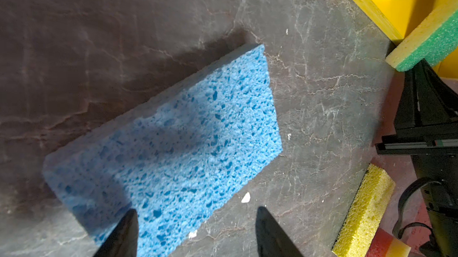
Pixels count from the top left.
- Horizontal and vertical move so the jaws point at the blue sponge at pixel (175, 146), in cm?
= 1 left / 2 up
- With 4.7 cm more along my pointing direction, would I still be short of the blue sponge? Yes or no?
= no
